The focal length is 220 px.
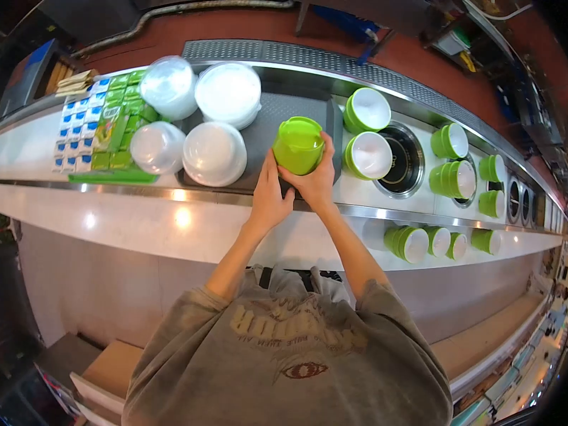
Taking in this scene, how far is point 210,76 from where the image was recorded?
38.0 centimetres

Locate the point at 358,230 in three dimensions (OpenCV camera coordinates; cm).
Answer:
(25.7, 6.0, 72.6)

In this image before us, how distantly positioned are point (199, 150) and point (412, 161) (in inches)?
25.62

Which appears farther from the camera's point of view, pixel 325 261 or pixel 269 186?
pixel 325 261

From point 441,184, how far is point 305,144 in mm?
478

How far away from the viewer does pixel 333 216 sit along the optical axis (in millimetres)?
436

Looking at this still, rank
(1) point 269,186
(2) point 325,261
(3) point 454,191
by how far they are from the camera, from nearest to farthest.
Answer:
(1) point 269,186 < (3) point 454,191 < (2) point 325,261

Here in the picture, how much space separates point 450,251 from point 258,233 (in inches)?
30.95

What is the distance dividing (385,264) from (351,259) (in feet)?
1.564

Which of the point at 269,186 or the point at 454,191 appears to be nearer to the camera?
the point at 269,186

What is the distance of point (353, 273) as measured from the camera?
40.9 cm

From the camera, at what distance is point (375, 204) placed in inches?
23.61

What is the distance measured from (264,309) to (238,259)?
0.391 feet

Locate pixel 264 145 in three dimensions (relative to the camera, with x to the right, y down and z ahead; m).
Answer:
(-0.048, -0.170, 0.529)

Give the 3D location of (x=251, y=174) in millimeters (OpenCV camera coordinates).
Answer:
(-80, -95, 531)

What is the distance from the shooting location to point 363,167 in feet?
1.678

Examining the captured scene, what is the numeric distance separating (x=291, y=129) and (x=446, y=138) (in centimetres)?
51.5

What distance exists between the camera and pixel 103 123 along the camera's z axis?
32.1 centimetres

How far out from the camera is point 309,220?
0.706 metres

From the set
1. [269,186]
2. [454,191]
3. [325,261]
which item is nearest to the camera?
[269,186]

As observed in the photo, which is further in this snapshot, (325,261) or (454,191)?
(325,261)

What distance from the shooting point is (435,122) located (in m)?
0.587

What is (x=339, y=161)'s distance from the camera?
1.726 ft
